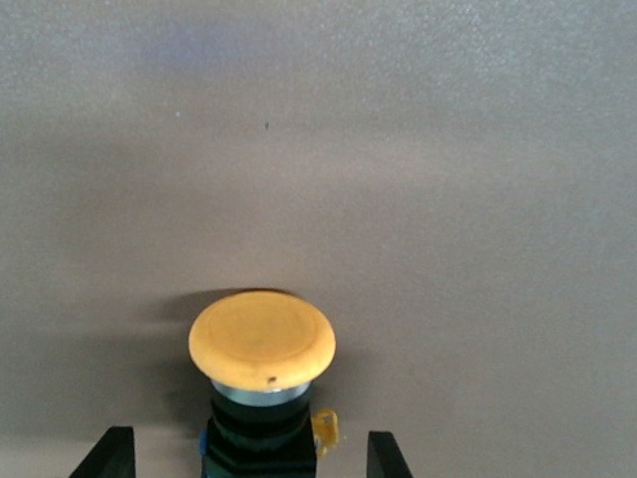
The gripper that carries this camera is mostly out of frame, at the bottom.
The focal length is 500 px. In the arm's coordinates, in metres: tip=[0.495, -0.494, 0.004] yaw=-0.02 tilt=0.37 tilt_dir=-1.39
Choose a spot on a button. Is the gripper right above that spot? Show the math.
Button: at (262, 402)
Spot straight below the gripper: (250, 467)
Error right in the picture ≈ 0.005 m
Error up in the picture ≈ 0.041 m
Picture right, in the arm's axes = (cos(yaw), sin(yaw)) = (cos(-0.02), sin(-0.02)) = (1.000, -0.020)
Picture up, in the arm's axes = (-sin(yaw), cos(yaw)) = (0.020, 1.000)
Move = error right · picture right + error up · picture up = 0.005 · (1.000, -0.020) + 0.041 · (0.020, 1.000) = (0.006, 0.041) m
New position = tip + move = (0.495, -0.494) + (0.006, 0.041) = (0.501, -0.453) m
Length of the move = √(0.006² + 0.041²) = 0.041 m
Lined up (within 0.02 m)? 0.041 ≥ 0.02, so no
